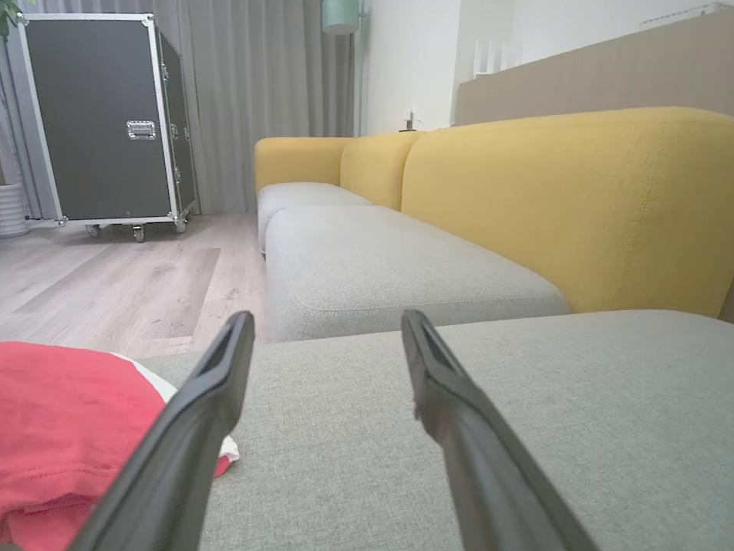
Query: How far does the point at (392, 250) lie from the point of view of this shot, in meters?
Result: Roughly 0.868 meters from the viewpoint.
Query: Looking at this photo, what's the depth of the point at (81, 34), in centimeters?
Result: The depth is 187.5 centimeters.
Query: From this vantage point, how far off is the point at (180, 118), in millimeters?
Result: The depth is 2641 millimeters.
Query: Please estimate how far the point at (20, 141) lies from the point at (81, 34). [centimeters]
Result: approx 145.9 centimeters
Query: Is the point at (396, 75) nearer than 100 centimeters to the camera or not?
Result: no
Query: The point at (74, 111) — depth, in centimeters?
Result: 196.2 centimeters, roughly.
